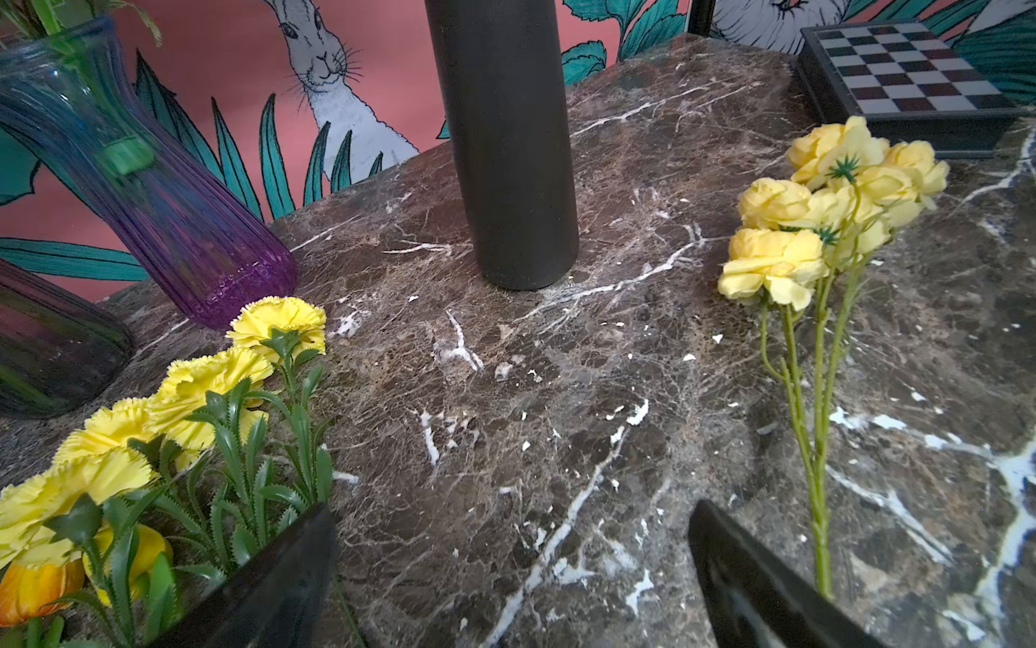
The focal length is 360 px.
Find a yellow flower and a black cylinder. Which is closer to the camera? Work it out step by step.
Yellow flower: pixel (775, 262), depth ~ 24.2 cm
Black cylinder: pixel (494, 39), depth ~ 20.0 cm
Comparison: 20.0 < 24.2
Closer to the camera: black cylinder
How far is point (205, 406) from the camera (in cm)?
25.9
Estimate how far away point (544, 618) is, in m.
0.188
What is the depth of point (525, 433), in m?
0.250
